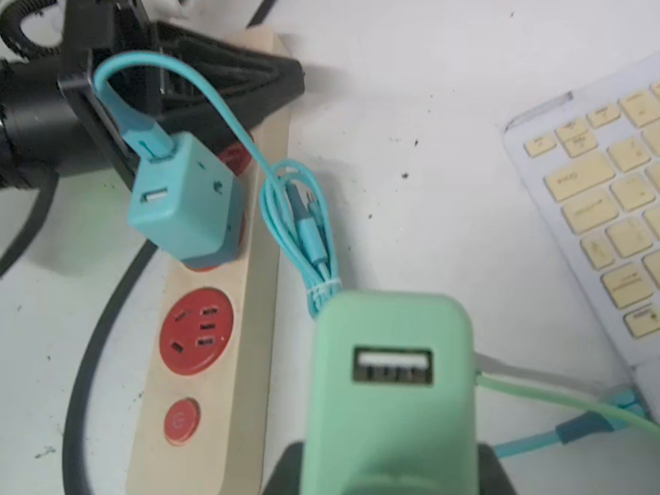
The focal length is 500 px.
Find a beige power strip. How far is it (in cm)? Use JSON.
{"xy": [194, 471], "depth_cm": 20.0}
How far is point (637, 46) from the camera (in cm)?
26.8
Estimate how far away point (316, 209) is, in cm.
24.6
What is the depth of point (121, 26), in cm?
23.9
